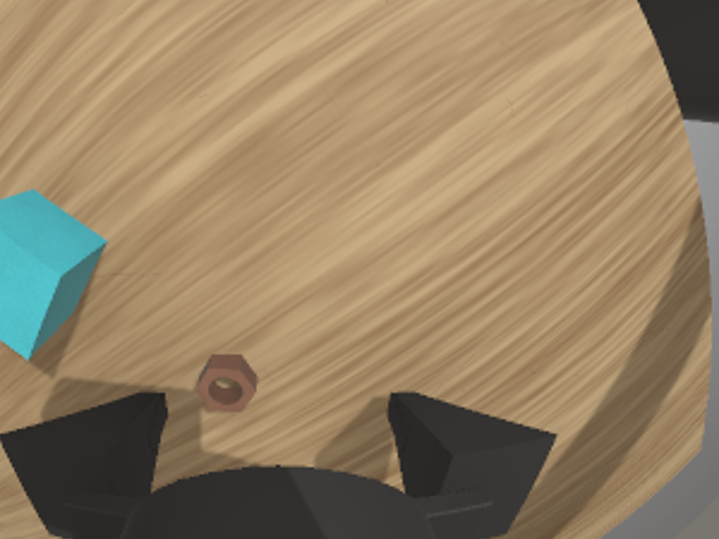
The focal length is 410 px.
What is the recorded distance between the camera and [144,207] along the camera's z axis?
0.099 m

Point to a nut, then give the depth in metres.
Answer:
[221, 394], 0.119 metres

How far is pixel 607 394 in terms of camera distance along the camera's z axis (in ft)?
0.535

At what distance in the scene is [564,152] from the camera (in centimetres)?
11.8

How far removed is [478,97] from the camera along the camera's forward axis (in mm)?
107

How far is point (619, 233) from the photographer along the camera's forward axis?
133mm

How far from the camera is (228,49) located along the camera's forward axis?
0.090 m

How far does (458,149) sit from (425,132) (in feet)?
0.037

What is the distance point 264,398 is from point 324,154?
0.079 metres

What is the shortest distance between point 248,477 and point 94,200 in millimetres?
86

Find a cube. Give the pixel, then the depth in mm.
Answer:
[25, 269], 70 mm

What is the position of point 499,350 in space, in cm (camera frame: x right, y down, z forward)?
(5.0, 2.9, 13.8)

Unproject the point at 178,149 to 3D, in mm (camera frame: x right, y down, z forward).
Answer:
(-46, -31, 96)

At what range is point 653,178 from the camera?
0.130 metres

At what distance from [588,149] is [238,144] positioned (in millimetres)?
111

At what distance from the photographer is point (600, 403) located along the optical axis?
0.164 metres
